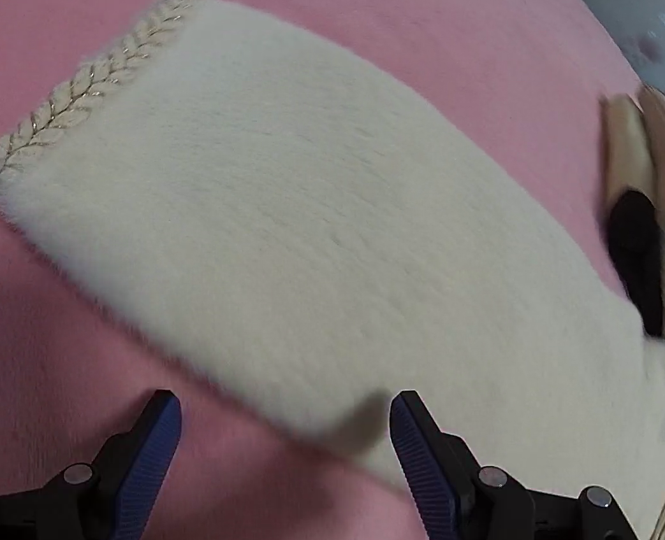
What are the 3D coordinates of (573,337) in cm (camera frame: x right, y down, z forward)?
(12.3, 3.1, 16.9)

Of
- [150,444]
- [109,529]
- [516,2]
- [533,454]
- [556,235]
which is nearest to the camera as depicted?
[109,529]

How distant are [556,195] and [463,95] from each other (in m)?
0.07

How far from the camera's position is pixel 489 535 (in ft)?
0.18

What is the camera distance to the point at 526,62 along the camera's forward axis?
0.24m

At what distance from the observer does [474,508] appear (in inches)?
2.69

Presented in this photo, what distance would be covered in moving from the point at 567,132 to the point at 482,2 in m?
0.12

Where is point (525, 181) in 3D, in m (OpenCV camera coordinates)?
(0.099, -0.046, 0.179)

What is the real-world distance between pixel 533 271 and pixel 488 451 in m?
0.08

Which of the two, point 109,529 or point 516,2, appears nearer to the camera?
point 109,529

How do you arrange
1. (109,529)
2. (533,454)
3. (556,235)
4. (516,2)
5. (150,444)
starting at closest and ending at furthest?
(109,529)
(150,444)
(533,454)
(556,235)
(516,2)

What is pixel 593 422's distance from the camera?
16.5cm

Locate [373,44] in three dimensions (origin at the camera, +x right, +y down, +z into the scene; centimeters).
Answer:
(2.2, -10.1, 15.5)

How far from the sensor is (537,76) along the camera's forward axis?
24.1 cm

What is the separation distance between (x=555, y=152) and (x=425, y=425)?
0.20m

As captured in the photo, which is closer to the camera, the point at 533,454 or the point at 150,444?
the point at 150,444

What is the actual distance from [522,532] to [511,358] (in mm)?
98

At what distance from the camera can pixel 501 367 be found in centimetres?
14.2

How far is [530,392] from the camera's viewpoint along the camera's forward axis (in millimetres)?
147

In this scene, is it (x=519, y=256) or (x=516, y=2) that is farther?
(x=516, y=2)

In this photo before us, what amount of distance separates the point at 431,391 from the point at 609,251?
0.19m

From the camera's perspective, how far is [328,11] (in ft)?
0.49

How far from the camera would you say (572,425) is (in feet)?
0.51
